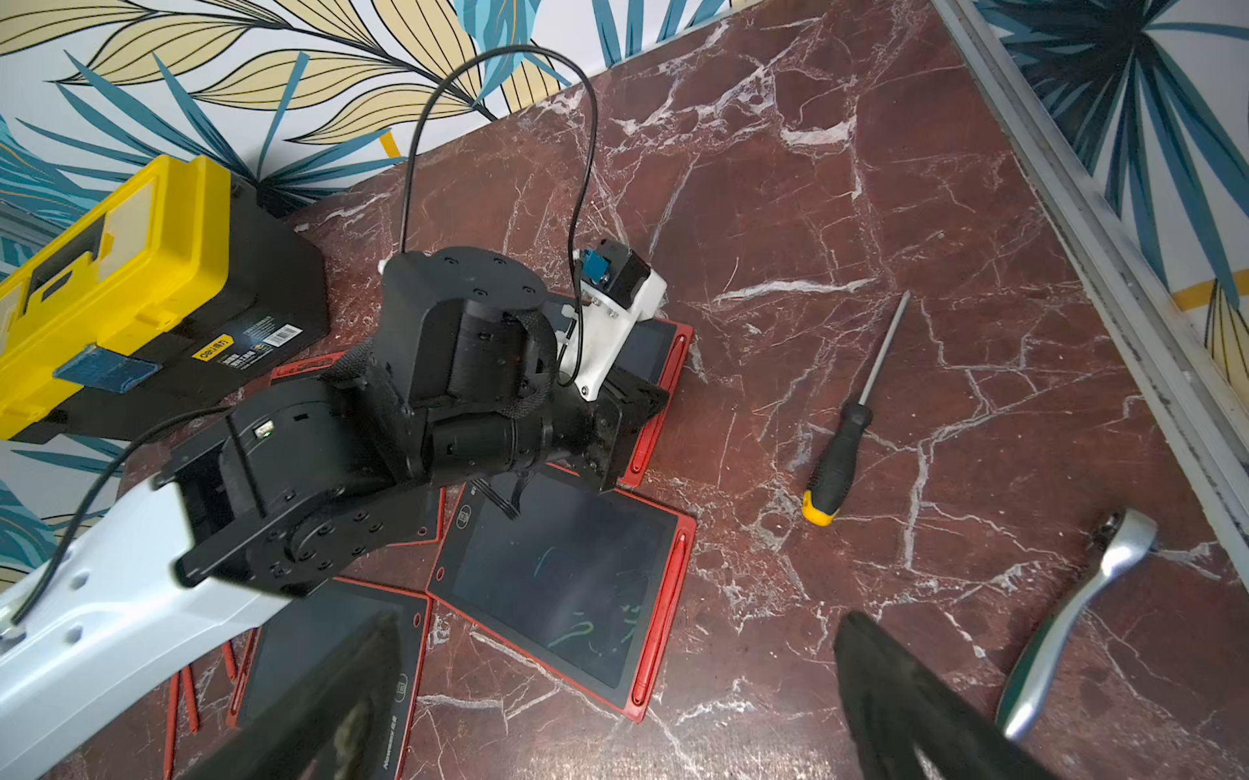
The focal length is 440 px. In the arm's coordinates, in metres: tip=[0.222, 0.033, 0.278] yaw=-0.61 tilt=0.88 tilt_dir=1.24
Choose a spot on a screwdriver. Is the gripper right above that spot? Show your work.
Screwdriver: pixel (830, 480)
Where the gripper would land: (728, 586)
Offset right in the picture ≈ 0.078 m
Offset up in the picture ≈ 0.065 m
Picture right, in the arm's axes = (cos(yaw), sin(yaw)) = (cos(-0.61), sin(-0.61)) = (0.820, -0.573)
Picture up, in the arm's axes = (-sin(yaw), cos(yaw)) = (0.573, 0.820)
Move = offset right · picture right + offset up · picture up = 0.078 · (0.820, -0.573) + 0.065 · (0.573, 0.820) = (0.101, 0.009) m
Goal = tip + move = (0.222, 0.033) + (0.101, 0.009) = (0.323, 0.042) m
Distance to move = √(0.101² + 0.009²) = 0.101 m
Lined up (within 0.02 m)? 0.101 ≥ 0.02, so no
